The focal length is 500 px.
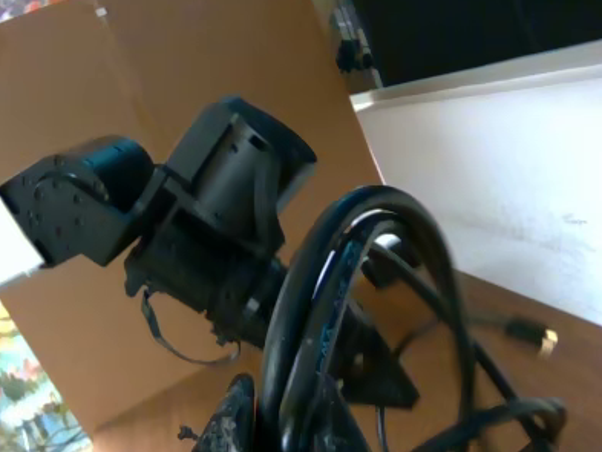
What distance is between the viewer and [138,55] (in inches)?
37.31

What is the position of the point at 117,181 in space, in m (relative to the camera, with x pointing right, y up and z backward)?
(-0.103, 0.025, -0.276)

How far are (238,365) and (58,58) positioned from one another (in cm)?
68.8

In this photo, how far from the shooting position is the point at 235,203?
0.265m

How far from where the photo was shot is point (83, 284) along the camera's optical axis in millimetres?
969

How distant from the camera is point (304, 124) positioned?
1.080 metres

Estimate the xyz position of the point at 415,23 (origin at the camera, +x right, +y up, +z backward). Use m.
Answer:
(0.220, 0.388, -0.962)

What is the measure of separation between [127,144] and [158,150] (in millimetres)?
703

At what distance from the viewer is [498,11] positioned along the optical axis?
78.7 centimetres

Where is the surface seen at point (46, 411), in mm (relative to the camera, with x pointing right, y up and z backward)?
(-1299, -946, -2478)

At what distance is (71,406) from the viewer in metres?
0.997

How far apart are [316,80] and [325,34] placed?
0.099 metres

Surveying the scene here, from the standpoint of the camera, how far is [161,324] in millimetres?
1032

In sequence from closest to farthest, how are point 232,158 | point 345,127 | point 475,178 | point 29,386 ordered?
point 232,158 < point 475,178 < point 345,127 < point 29,386

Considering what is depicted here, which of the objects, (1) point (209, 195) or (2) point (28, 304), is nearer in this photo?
(1) point (209, 195)

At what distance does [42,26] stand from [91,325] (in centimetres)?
57.4

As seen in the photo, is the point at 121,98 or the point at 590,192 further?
the point at 121,98

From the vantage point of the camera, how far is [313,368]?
85 mm

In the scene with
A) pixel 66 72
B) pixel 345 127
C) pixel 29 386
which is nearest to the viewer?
pixel 66 72

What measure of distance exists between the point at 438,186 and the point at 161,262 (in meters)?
0.754

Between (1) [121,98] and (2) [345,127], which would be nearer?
(1) [121,98]

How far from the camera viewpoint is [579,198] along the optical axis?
25.75 inches

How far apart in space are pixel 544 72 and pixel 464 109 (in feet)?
0.534
